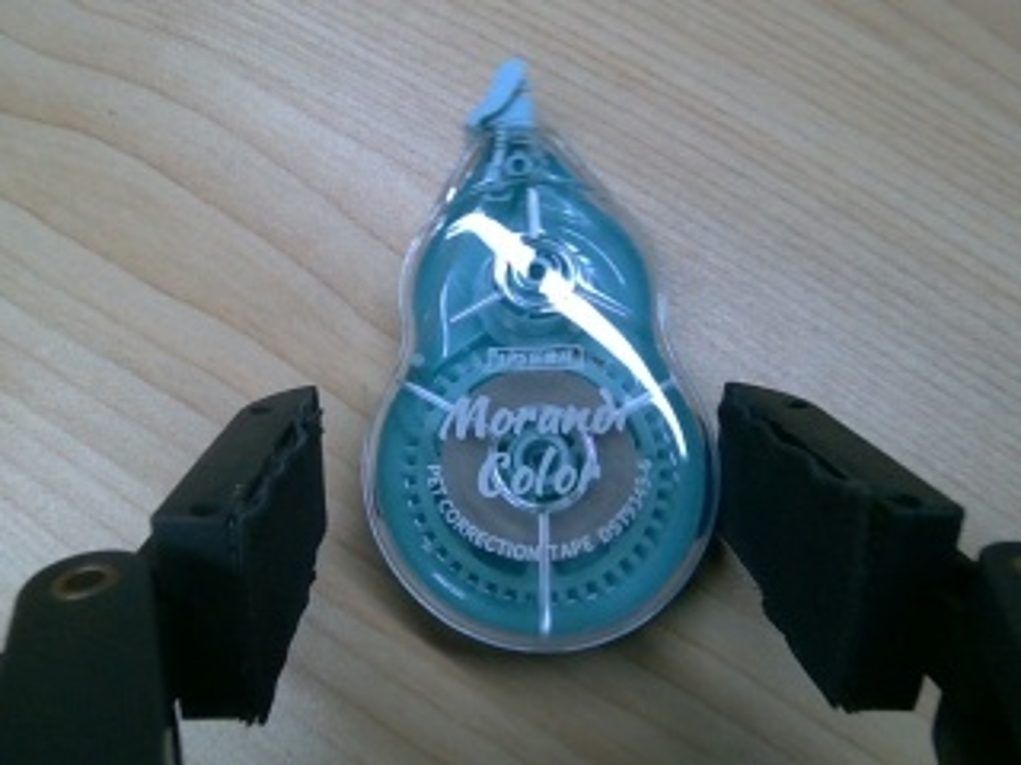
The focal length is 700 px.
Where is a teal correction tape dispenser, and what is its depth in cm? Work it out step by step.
Pixel: (540, 466)
Edge pixels: (438, 206), (599, 643)
Size in the image = √((599 - 438)² + (643 - 206)²) = 466 px
Actual size ≈ 6.7 cm
Distance from the camera = focal length × actual size / size in the image = 700 × 6.7 / 466 = 10.1 cm
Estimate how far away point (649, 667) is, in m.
0.106
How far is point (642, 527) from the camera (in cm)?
10.2
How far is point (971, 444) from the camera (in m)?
0.113
